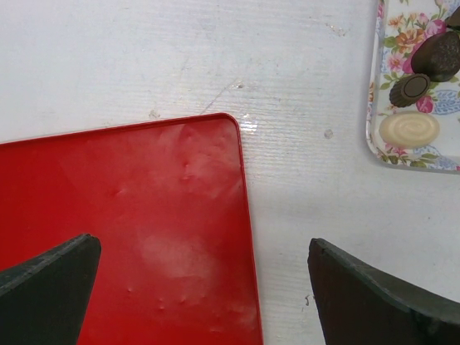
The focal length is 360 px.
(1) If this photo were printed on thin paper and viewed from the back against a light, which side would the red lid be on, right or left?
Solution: Right
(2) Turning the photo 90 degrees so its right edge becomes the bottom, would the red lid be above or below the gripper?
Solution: Above
